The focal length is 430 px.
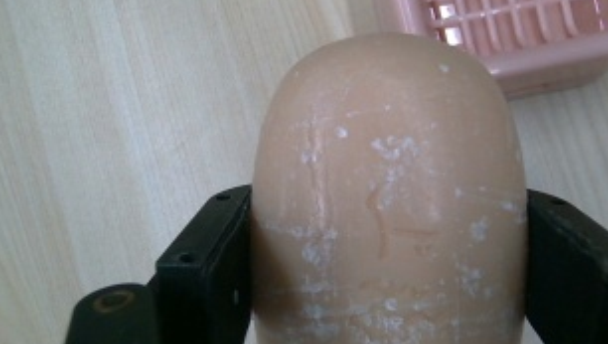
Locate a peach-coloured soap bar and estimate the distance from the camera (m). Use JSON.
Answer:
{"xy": [388, 233], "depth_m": 0.068}

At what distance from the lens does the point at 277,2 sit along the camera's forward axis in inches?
6.62

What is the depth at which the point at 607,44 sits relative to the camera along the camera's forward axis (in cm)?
11.6

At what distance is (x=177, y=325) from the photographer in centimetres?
6.8

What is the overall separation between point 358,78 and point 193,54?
0.115 metres

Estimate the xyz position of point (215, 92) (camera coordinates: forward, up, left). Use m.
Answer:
(0.168, 0.030, 0.033)

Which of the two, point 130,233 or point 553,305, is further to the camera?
point 130,233

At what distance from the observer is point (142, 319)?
0.064 metres

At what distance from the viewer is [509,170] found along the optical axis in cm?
7.5

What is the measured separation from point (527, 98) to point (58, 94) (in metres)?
0.179

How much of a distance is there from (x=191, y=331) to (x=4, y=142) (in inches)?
5.98

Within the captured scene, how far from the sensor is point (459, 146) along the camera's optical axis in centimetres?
7.0

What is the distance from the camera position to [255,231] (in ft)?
0.266

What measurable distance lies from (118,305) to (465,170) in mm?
59

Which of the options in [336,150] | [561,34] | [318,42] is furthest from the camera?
[318,42]

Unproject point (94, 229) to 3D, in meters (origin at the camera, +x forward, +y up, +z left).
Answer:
(0.170, -0.022, 0.079)

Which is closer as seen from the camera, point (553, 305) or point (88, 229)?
point (553, 305)

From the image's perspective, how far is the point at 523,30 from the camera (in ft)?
0.433
